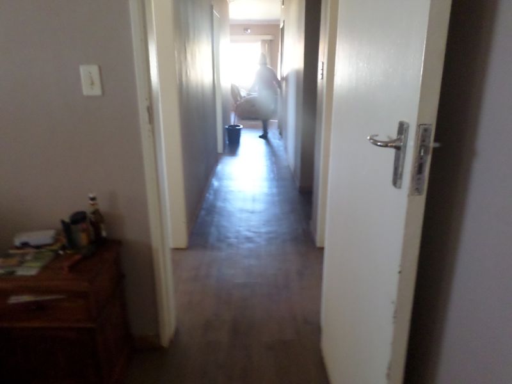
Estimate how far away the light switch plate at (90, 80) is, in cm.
137.5
